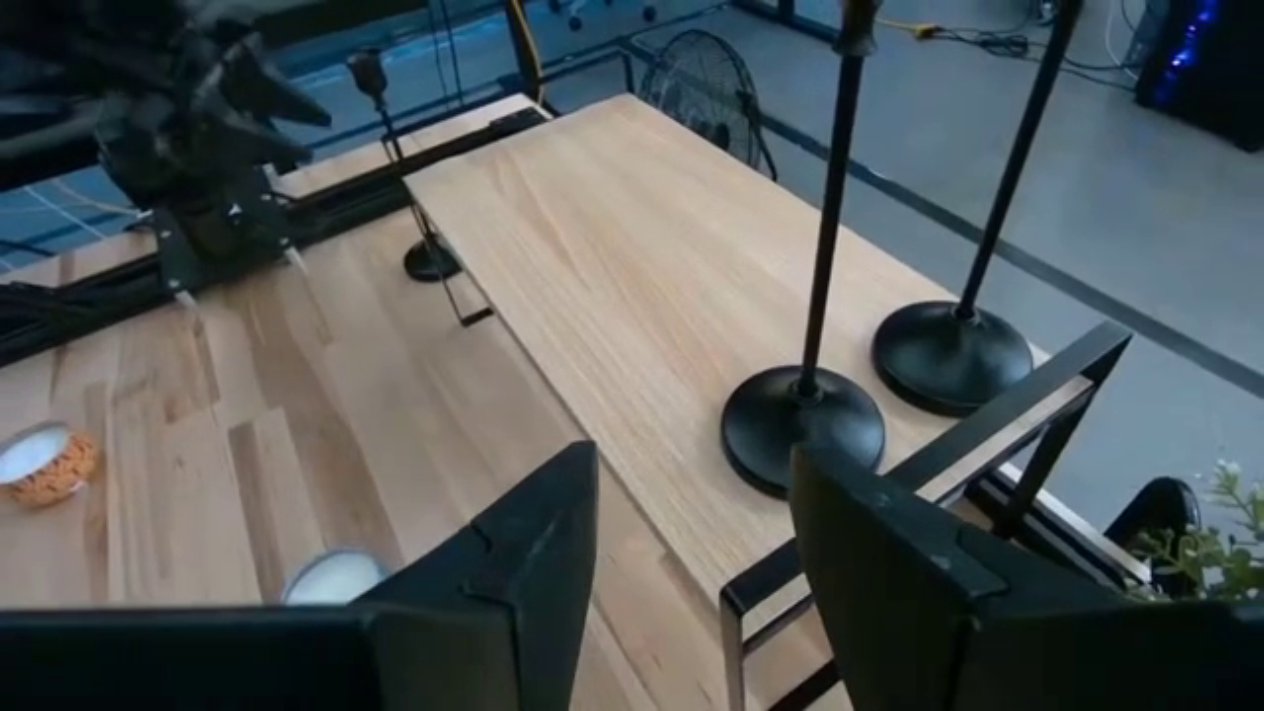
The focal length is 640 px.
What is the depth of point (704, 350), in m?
0.33
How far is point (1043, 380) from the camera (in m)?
0.25
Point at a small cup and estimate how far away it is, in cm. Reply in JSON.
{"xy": [46, 453], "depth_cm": 47.5}
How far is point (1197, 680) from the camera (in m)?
0.04
